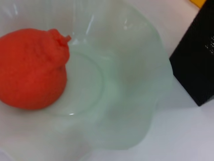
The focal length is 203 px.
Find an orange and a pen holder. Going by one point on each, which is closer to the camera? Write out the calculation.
Orange: at (31, 68), depth ~ 18.7 cm
Pen holder: at (197, 67), depth ~ 22.6 cm
Depths: 18.7 < 22.6
Closer: orange
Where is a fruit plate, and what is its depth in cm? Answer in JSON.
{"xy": [157, 67], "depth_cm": 21.9}
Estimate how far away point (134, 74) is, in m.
0.240
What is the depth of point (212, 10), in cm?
18.7
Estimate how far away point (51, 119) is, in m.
0.221
